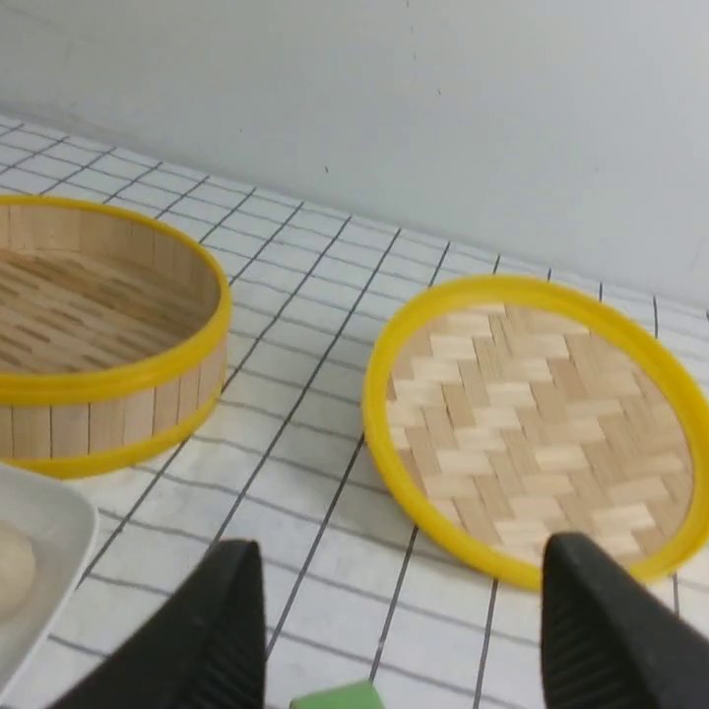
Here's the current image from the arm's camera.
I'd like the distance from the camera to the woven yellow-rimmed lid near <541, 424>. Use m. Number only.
0.551
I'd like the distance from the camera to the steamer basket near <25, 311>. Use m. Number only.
0.563
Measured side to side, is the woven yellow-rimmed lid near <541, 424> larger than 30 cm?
nope
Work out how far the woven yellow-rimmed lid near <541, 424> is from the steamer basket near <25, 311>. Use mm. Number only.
330
